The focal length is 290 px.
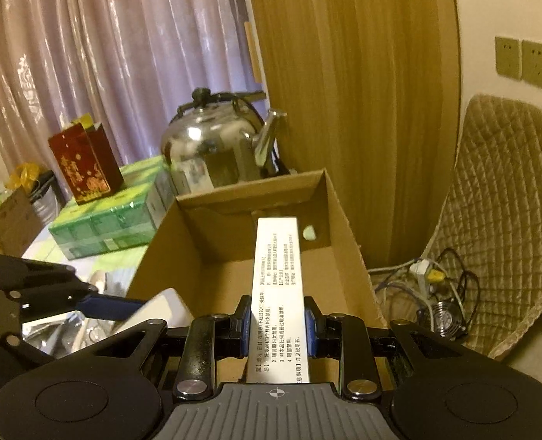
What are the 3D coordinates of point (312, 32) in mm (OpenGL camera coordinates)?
(87, 406, -527)

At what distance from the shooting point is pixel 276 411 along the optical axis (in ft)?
0.154

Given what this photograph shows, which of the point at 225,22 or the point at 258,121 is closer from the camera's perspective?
the point at 258,121

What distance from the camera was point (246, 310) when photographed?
0.122 metres

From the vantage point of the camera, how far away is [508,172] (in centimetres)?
43.1

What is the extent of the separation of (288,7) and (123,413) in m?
0.670

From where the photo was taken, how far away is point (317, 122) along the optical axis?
644mm

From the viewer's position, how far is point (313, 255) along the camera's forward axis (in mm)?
433

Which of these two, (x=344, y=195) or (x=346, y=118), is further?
(x=344, y=195)

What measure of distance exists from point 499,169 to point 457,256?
0.263m

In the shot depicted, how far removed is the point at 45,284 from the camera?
0.479ft

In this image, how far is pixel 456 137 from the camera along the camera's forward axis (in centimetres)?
66.7

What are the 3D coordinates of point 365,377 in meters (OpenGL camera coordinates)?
(0.022, -0.037, -0.058)

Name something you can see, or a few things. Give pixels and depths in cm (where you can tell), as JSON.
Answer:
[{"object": "red carton", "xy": [85, 165], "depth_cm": 49.3}, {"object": "cardboard box", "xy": [339, 229]}, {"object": "night light", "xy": [157, 307], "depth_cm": 17.1}, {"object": "power strip", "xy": [421, 267], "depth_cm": 67.4}]

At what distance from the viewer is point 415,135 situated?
2.189 feet

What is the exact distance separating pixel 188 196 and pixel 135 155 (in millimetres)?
1328

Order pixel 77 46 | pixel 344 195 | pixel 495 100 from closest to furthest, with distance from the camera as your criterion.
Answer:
pixel 495 100 → pixel 344 195 → pixel 77 46

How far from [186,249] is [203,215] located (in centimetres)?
5.4
